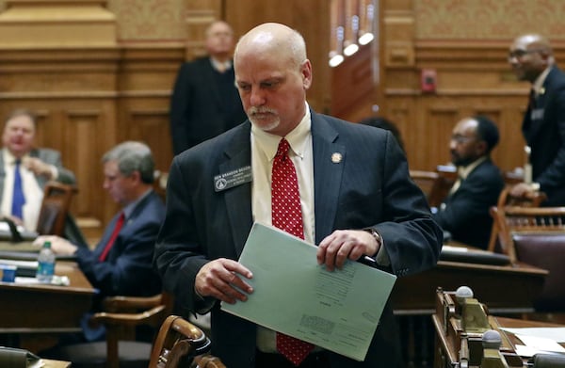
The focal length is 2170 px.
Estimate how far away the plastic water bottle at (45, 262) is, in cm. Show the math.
Edge pixels: (48, 240), (44, 283)
Real span ≈ 18.1 cm
Apparent span = sqrt((48 - 44)^2 + (283 - 240)^2) = 43 px
Distance = focal length * real span / apparent span = 2170 * 18.1 / 43 = 913.4 cm
